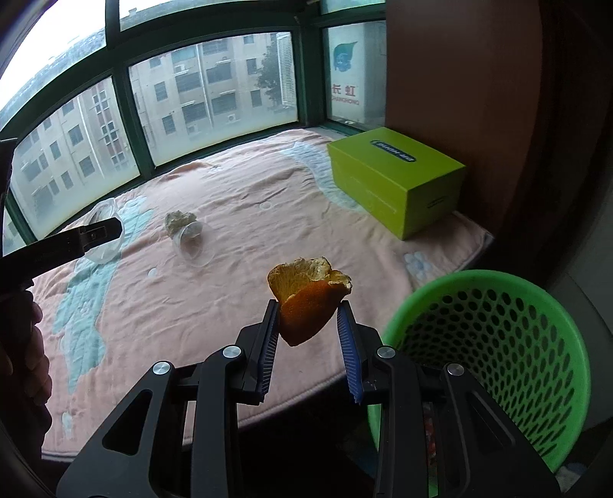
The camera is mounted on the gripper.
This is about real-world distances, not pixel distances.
<question>Based on this photo, what's the distance between pixel (134, 261) and pixel (425, 344)?</question>
<answer>approx 49.3 centimetres</answer>
<question>Please report the distance between the lens and pixel (175, 81).</question>
<answer>50.7 centimetres.</answer>
<question>Next, the distance between pixel (128, 193) and pixel (243, 201).</question>
<answer>Best guess: 45.7 centimetres.</answer>
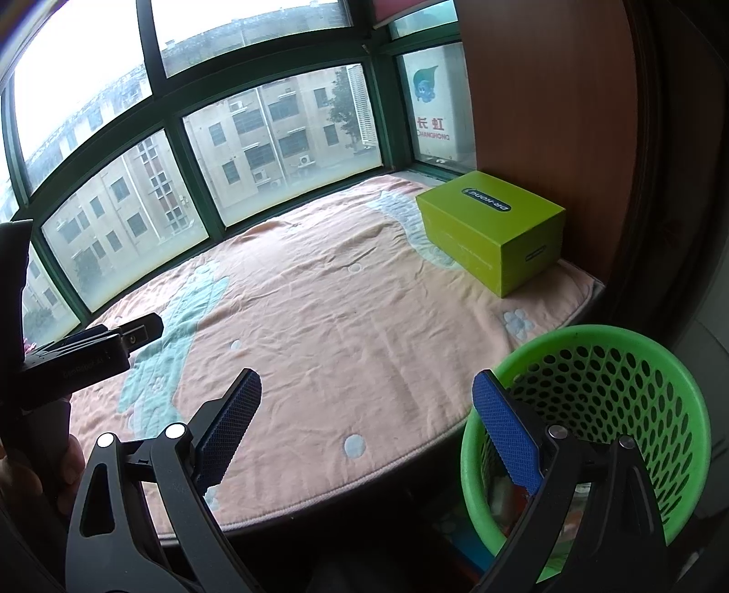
<question>Based on this photo, what's the distance between pixel (566, 250) and pixel (228, 143)?</question>
<answer>approx 83.4 centimetres</answer>
<question>Please report the distance between the lens and pixel (404, 134).</question>
<answer>80.7 centimetres.</answer>
<question>Next, the distance between pixel (404, 134) and pixel (572, 175).</question>
<answer>Best guess: 64.9 centimetres.</answer>
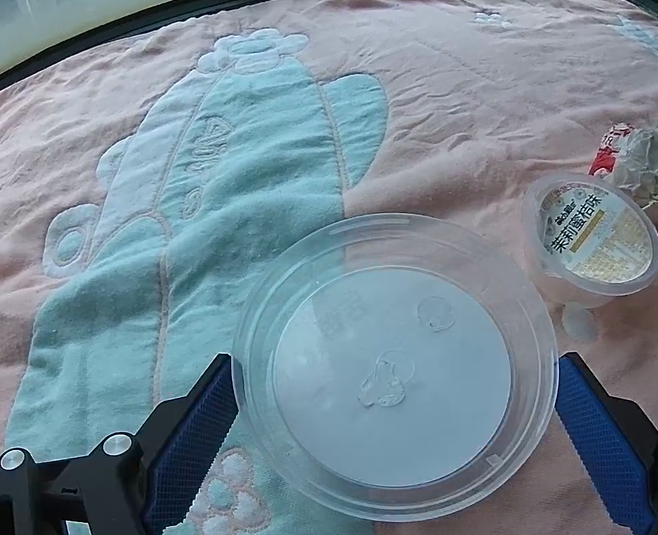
<question>Based on this photo, what's the distance between pixel (445, 334) and pixel (632, 305)?</question>
<answer>approx 11.3 centimetres</answer>
<question>Please report the distance between the lens and pixel (279, 512).</question>
<answer>13.1 centimetres.</answer>
<question>Next, the distance between pixel (254, 370) and pixel (486, 121).</question>
<answer>Best guess: 21.7 centimetres.</answer>
